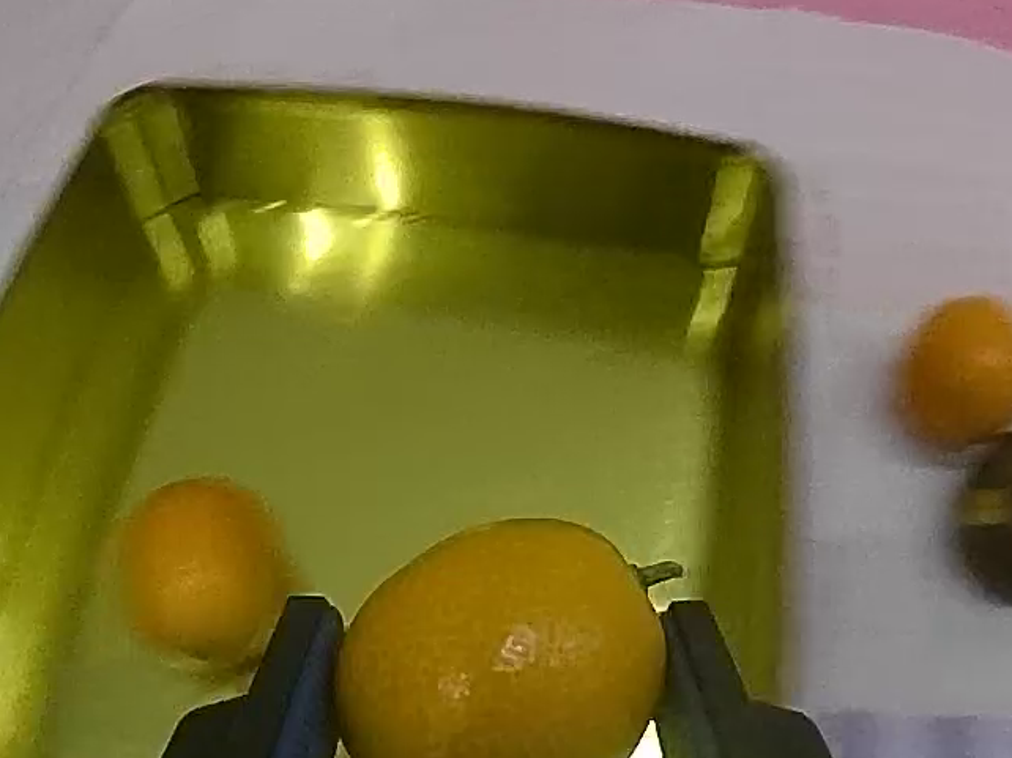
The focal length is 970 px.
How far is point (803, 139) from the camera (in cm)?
29.4
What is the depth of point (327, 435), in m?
0.236
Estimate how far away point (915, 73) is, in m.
0.313
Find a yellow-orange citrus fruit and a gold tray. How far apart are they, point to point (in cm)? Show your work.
Yellow-orange citrus fruit: pixel (502, 673), depth ≈ 9.7 cm
Gold tray: pixel (405, 319), depth ≈ 25.5 cm
Offset across the image ≈ 5.1 cm
Depth offset = 25.5 - 9.7 = 15.8 cm
Straight-line distance = √(offset across the image² + depth offset²) = √(5.1² + 15.8²) = 16.6 cm
